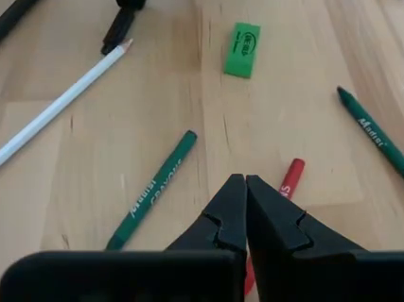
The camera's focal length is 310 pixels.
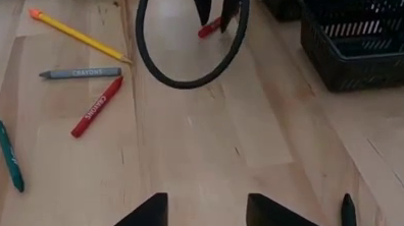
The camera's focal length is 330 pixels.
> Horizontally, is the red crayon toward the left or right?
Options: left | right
left
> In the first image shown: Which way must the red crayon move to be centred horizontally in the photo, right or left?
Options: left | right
left
